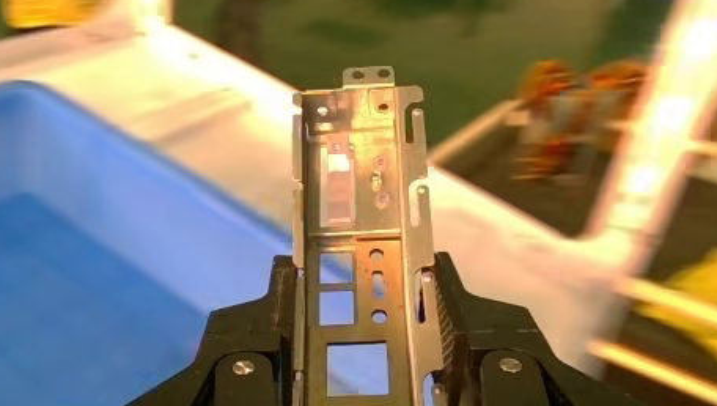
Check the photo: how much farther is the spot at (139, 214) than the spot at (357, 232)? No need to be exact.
21 centimeters.
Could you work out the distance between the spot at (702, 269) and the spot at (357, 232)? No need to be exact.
102 centimeters.
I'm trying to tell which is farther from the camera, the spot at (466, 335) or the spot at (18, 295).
The spot at (18, 295).
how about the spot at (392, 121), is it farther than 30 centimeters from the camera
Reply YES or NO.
NO.
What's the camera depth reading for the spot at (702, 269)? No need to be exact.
105 centimeters.
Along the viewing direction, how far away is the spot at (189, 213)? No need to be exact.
37 centimeters.
